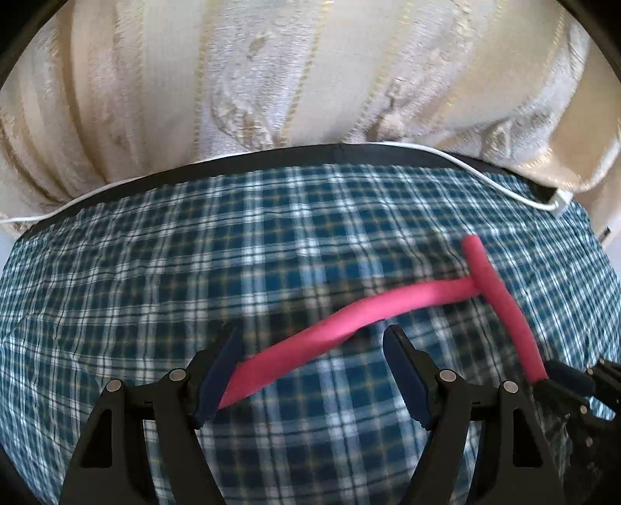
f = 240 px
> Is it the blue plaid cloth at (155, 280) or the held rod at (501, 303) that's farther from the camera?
the blue plaid cloth
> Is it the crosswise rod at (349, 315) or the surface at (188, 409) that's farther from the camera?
the crosswise rod at (349, 315)
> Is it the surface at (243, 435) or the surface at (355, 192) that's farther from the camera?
the surface at (355, 192)
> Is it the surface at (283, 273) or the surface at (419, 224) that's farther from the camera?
the surface at (419, 224)
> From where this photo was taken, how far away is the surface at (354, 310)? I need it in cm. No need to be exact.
about 12 centimetres
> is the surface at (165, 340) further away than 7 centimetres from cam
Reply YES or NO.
YES
